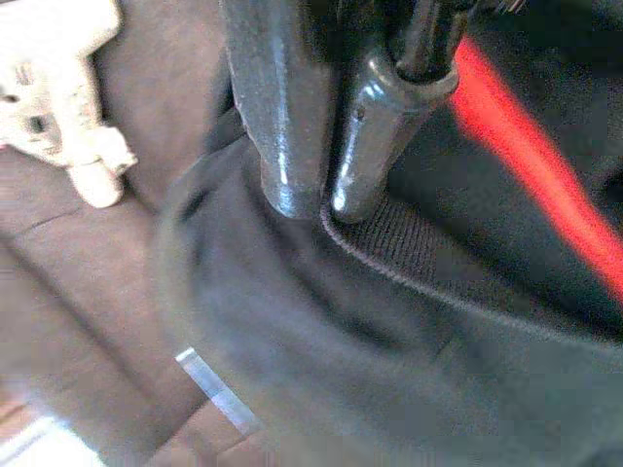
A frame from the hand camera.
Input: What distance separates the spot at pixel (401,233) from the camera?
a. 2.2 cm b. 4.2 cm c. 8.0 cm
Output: c
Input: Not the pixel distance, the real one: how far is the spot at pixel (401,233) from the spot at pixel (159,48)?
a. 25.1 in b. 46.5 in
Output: a
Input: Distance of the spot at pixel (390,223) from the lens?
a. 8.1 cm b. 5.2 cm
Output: a
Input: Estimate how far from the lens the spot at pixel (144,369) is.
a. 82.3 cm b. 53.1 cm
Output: a
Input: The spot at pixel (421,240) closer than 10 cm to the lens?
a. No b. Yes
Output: b
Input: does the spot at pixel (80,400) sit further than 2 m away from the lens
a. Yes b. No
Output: b
